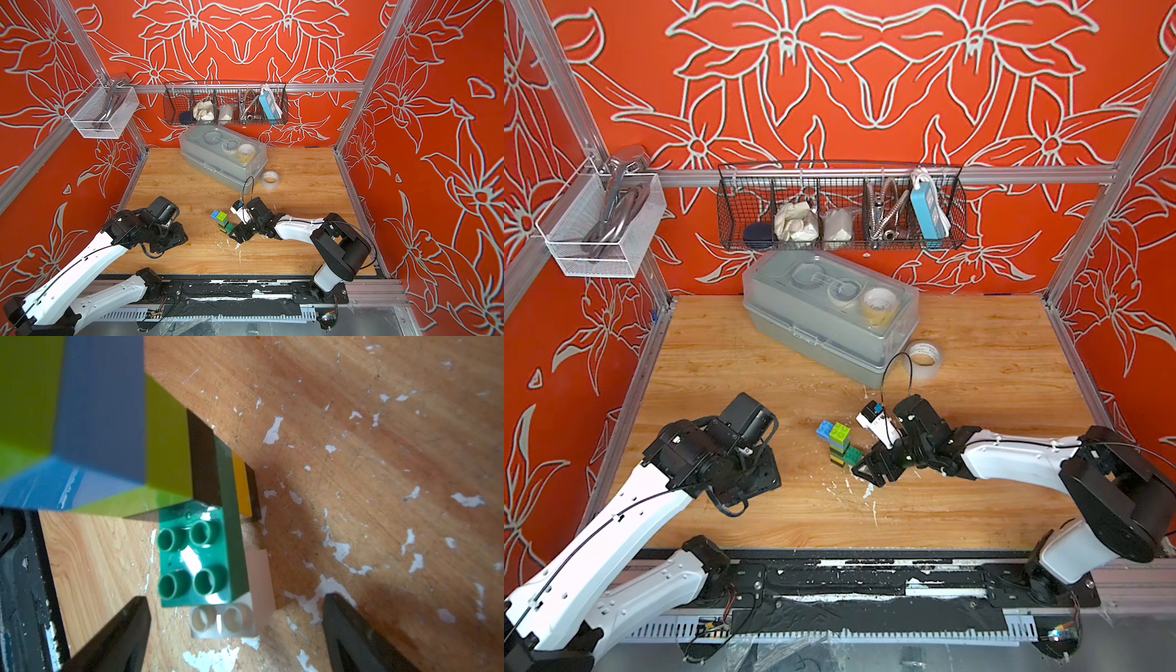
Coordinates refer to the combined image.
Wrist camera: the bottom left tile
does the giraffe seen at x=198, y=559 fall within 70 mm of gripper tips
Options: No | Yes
Yes
